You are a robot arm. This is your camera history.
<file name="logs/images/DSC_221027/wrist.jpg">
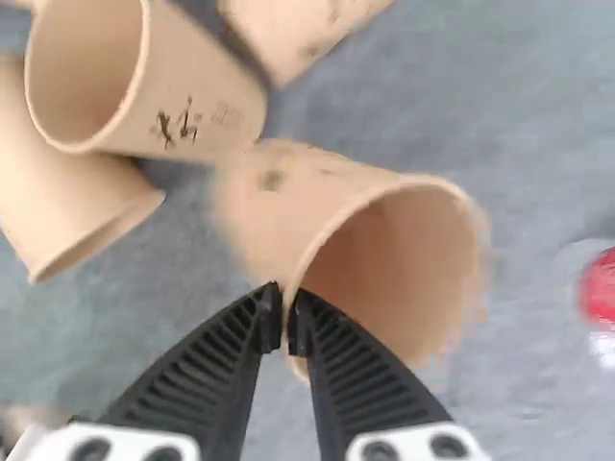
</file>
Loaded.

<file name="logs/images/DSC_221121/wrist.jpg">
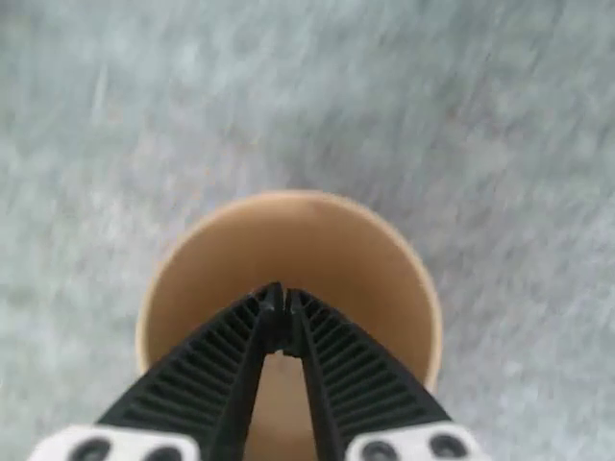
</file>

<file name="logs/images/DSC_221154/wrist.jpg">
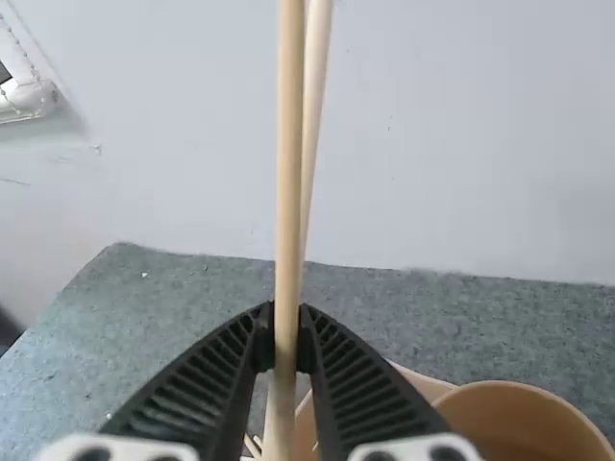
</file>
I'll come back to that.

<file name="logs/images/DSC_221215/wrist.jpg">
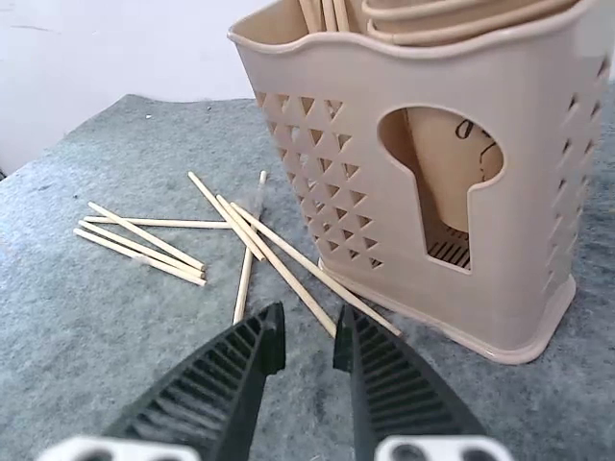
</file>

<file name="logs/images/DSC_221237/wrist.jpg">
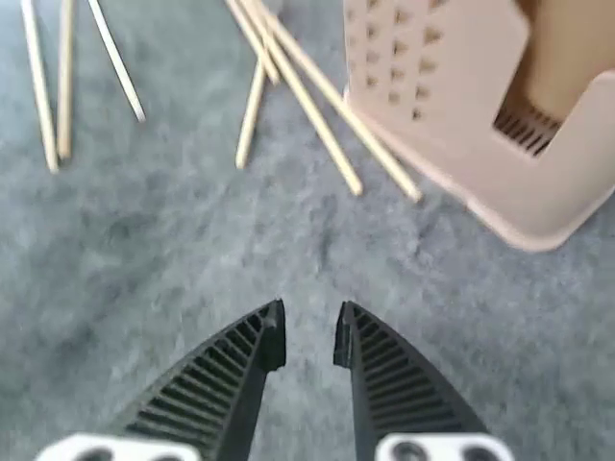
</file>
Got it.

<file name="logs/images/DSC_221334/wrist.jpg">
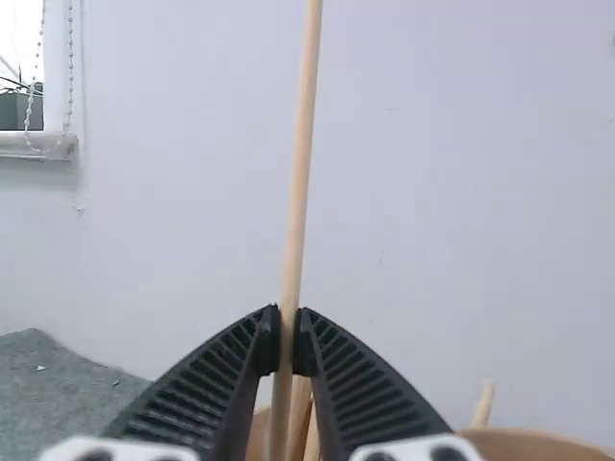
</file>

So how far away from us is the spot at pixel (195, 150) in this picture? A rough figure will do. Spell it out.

forty-seven centimetres

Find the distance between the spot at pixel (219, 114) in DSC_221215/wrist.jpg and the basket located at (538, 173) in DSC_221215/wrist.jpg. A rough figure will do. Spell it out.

forty-eight centimetres

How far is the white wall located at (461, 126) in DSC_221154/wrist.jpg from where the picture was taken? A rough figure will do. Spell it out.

thirty-nine centimetres

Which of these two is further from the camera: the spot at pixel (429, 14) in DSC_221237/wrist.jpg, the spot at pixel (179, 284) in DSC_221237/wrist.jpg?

the spot at pixel (179, 284) in DSC_221237/wrist.jpg

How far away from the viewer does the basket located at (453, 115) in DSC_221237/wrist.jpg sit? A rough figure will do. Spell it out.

nineteen centimetres

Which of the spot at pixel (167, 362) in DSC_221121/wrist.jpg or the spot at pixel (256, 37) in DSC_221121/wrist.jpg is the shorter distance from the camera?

the spot at pixel (167, 362) in DSC_221121/wrist.jpg

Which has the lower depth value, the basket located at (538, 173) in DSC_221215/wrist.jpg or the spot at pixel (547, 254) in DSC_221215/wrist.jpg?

the basket located at (538, 173) in DSC_221215/wrist.jpg

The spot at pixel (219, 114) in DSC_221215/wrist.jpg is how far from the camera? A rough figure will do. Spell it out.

fifty-six centimetres

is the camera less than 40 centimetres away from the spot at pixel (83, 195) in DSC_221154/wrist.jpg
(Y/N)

N

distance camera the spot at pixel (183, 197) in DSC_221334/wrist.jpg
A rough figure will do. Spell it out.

forty-nine centimetres

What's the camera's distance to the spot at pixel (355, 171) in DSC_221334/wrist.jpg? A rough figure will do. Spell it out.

forty centimetres

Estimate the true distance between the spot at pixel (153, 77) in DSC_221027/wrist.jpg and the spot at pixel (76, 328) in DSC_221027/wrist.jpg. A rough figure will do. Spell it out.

eighteen centimetres

